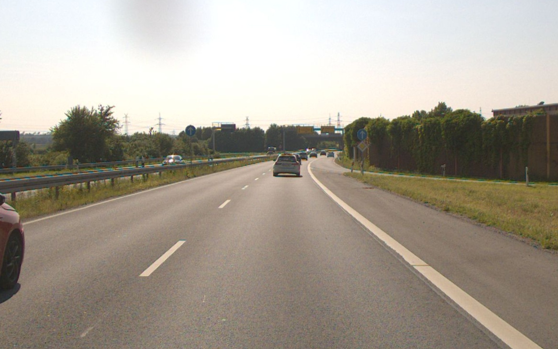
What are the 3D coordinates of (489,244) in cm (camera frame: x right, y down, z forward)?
(364, 116, 1334)

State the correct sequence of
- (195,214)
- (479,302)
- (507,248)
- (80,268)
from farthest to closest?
(195,214), (507,248), (80,268), (479,302)

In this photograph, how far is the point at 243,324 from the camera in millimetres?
6987

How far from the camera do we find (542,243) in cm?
1360

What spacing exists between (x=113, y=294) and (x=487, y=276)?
15.4 feet

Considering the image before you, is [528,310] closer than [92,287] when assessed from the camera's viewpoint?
Yes

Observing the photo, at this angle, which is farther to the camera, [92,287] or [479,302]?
[92,287]

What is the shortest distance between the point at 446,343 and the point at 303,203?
58.5ft

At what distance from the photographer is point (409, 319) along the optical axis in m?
7.30

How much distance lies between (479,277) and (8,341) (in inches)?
228

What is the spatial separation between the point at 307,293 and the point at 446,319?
73.1 inches

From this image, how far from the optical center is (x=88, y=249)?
39.9 ft

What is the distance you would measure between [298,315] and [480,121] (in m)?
55.9

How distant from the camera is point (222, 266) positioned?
10.4m

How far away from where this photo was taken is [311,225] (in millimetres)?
16612

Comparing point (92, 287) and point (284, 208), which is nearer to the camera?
point (92, 287)

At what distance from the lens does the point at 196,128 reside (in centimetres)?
5401

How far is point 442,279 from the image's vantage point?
9.57 metres

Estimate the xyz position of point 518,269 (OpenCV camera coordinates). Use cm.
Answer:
(325, 123, 1044)

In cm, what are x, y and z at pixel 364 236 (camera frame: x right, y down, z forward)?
(161, 111, 1451)

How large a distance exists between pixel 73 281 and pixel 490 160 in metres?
54.0

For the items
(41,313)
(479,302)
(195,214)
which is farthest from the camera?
(195,214)

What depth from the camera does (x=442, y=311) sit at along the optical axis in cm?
765
